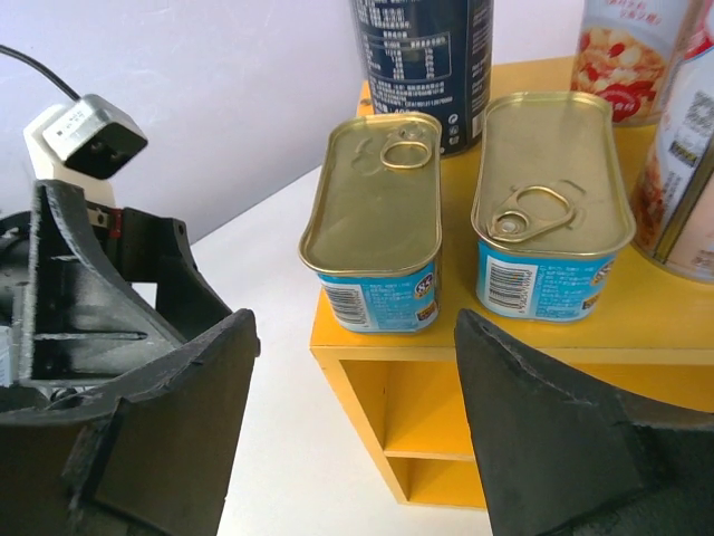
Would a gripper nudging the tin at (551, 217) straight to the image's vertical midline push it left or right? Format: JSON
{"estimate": "left"}
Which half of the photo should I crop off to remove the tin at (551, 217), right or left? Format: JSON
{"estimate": "right"}
